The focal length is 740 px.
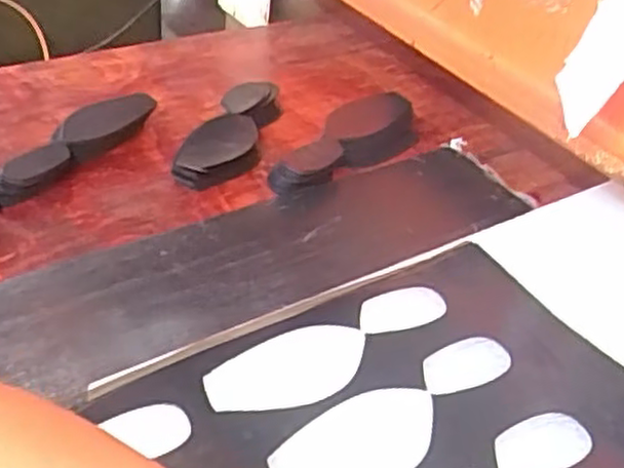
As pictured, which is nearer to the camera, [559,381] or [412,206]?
[559,381]

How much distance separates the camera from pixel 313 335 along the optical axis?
1.726 ft

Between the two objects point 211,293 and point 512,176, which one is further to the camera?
point 512,176

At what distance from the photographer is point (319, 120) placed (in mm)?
857

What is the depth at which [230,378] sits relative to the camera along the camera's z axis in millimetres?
492

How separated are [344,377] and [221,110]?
41.1cm

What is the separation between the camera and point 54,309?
576 millimetres

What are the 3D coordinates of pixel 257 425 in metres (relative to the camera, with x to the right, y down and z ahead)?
(-0.034, 0.120, 0.463)

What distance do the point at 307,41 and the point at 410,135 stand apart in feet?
0.860

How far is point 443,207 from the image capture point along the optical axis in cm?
72.6

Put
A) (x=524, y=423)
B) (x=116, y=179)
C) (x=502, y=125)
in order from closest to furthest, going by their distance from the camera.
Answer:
(x=524, y=423)
(x=116, y=179)
(x=502, y=125)

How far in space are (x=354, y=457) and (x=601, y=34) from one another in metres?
0.407

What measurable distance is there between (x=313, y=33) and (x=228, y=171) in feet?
1.279

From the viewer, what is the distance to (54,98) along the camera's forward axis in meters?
0.862

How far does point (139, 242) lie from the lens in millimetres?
659

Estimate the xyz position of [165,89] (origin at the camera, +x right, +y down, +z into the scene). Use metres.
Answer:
(-0.178, -0.175, 0.896)

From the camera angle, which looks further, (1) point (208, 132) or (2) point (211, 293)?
(1) point (208, 132)

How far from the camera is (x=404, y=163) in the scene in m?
0.783

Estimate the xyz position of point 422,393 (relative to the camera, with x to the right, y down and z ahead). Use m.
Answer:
(0.073, 0.106, 0.492)

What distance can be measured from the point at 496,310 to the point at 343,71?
0.489 m

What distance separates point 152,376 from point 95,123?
36.9 cm

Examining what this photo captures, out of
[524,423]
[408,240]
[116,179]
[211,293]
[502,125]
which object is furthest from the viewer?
[502,125]

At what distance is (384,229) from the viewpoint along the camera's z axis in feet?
2.270
